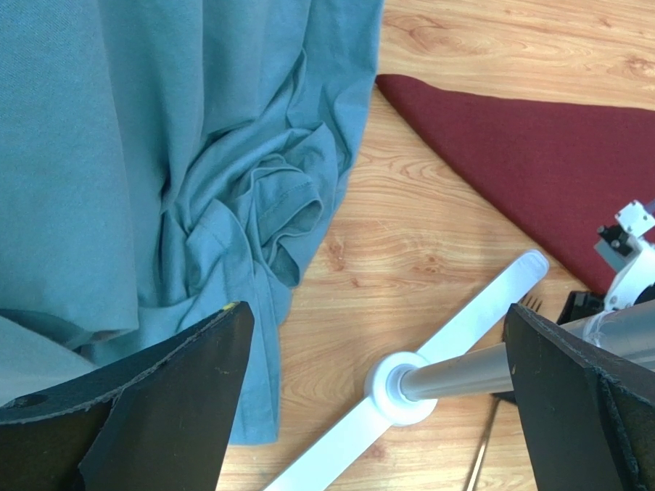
Please tell me whether the surface at <595, 50> or the surface at <75, 308> is farther from the camera.
the surface at <595, 50>
Is the surface at <355, 245> nearer to the camera than the surface at <563, 37>, or the other way round?
the surface at <355, 245>
Estimate the distance from the camera to the surface at <619, 207>.
49.7 centimetres
Find the distance between the surface at <563, 116> and the camera.
52.6 centimetres
depth of the surface at <295, 228>
40.3 centimetres
Find the distance between the surface at <563, 116> and the surface at <75, 308>.
52.2 centimetres
